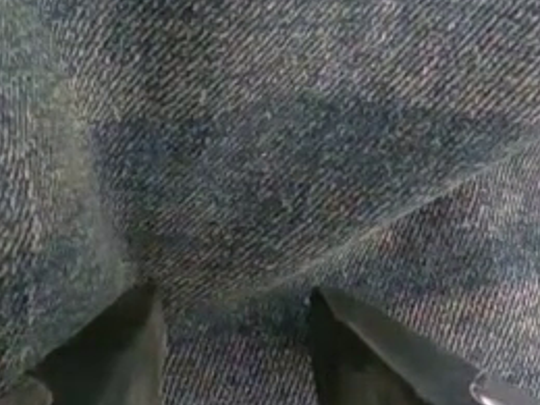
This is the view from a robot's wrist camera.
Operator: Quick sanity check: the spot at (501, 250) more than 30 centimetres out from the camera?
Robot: no
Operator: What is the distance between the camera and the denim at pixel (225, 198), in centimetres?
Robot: 10.3 centimetres
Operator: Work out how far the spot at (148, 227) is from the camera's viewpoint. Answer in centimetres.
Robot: 10.2 centimetres
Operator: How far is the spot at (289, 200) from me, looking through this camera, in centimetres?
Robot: 10.6 centimetres
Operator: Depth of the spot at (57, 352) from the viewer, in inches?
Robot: 3.1 inches
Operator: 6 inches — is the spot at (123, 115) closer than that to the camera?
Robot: yes
